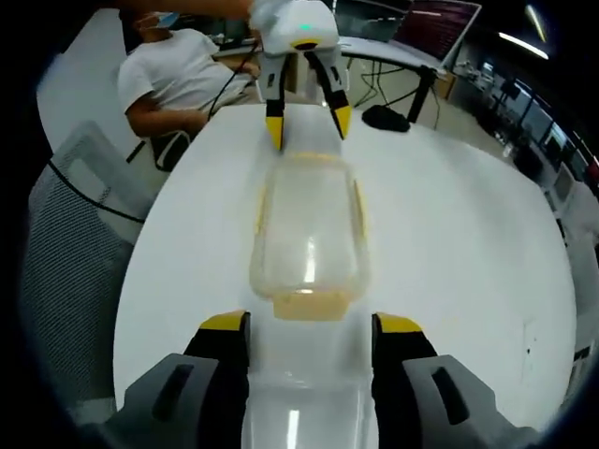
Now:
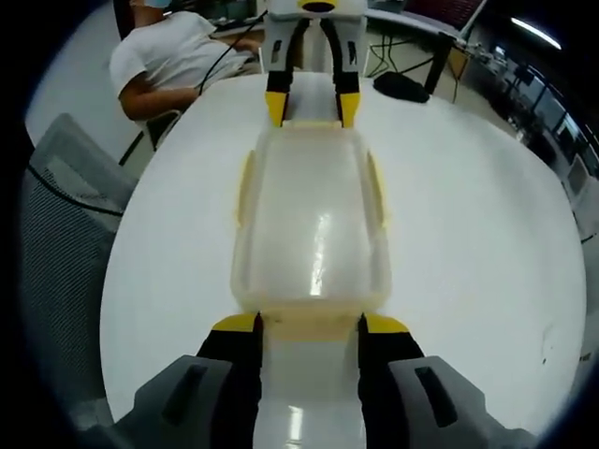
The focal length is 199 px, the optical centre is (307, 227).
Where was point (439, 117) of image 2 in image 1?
[420, 143]
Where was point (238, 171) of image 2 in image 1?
[249, 191]
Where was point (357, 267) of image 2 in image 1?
[345, 266]
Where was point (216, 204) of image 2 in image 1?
[232, 217]
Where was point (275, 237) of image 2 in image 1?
[282, 243]
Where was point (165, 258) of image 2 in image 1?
[186, 259]
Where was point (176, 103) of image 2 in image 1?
[182, 124]
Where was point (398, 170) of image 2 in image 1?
[378, 192]
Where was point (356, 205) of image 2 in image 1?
[343, 219]
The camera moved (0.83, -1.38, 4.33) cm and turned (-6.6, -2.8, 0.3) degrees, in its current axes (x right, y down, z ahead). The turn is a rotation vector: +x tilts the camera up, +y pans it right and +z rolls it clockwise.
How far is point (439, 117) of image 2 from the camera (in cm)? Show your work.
Same point in image 1: (420, 143)
Lens distortion: too large to triangulate
Depth ≈ 23.2 cm
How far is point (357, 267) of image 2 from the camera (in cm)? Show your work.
Same point in image 1: (345, 266)
Lens distortion: small
With the camera's turn undone = (345, 266) rotated by (6.6, 2.8, -0.3) degrees = (355, 243)
Parallax in y = 243 - 267 = -24 px
Pixels from centre = 243 - 227 = 16 px
Depth = (focal length · move down - pixels from centre · move ahead) / parallax = (199 · (-1.38) - 16 · 4.33) / (-24) = (-274.62 - 69.28) / (-24) = -343.9 / (-24) = 14.3 cm
